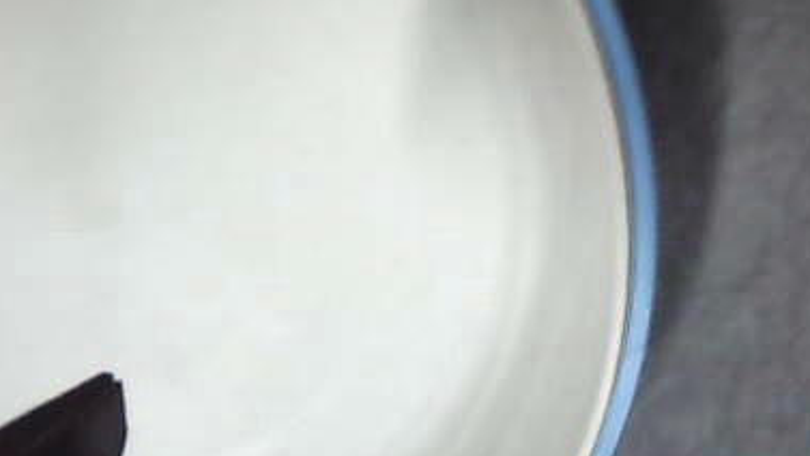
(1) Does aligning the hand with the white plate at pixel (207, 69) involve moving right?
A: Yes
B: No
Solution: B
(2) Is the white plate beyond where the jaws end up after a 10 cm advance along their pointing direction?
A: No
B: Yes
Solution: A
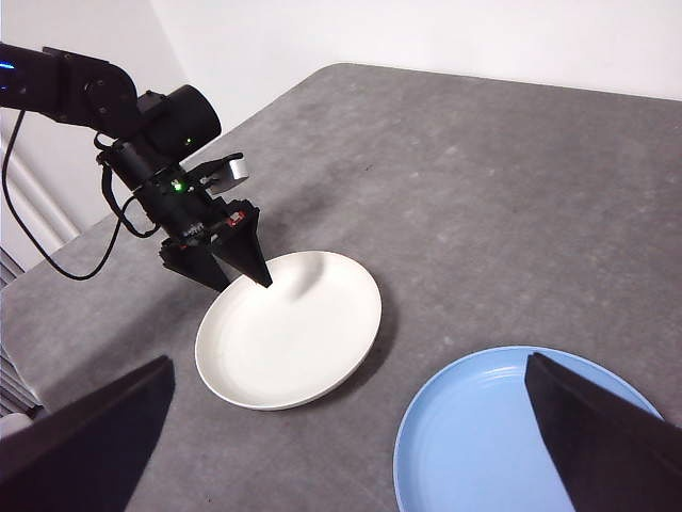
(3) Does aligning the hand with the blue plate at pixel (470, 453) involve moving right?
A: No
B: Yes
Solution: B
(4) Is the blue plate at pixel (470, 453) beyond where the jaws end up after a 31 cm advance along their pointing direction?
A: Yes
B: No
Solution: B
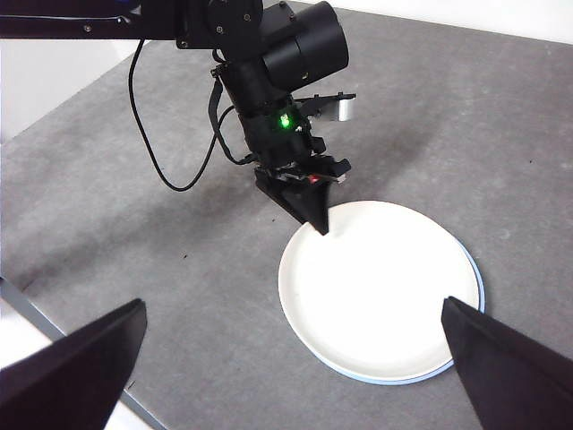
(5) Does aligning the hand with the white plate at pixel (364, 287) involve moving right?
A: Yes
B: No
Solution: A
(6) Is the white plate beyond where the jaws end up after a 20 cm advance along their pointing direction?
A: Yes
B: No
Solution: A
